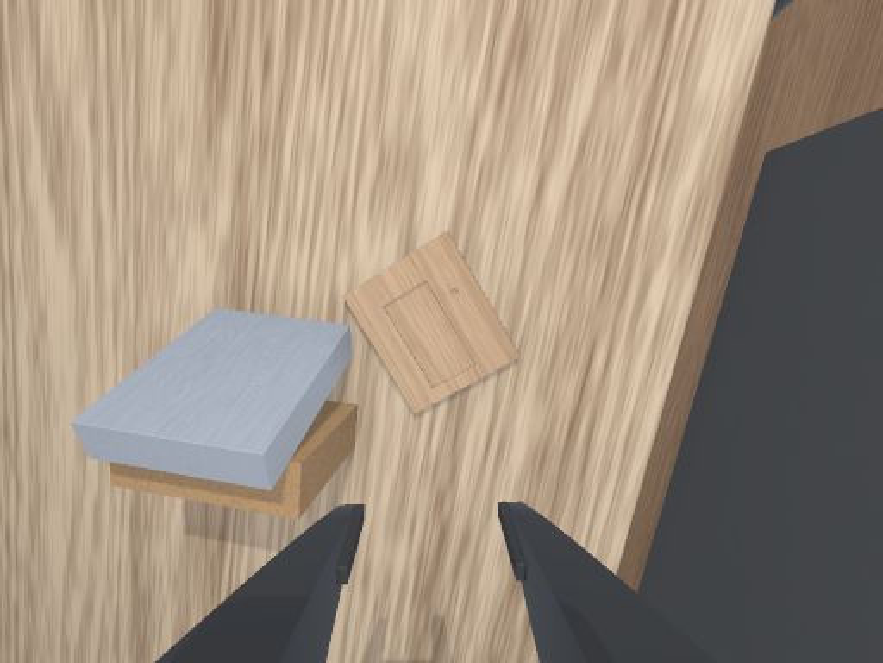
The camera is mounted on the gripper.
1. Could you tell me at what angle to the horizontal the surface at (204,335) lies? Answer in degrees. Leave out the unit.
69
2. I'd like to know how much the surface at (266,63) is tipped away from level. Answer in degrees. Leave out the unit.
0
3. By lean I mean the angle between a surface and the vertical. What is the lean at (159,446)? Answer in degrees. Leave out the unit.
70
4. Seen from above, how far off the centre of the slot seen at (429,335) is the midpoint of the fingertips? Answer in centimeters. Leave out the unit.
4.0
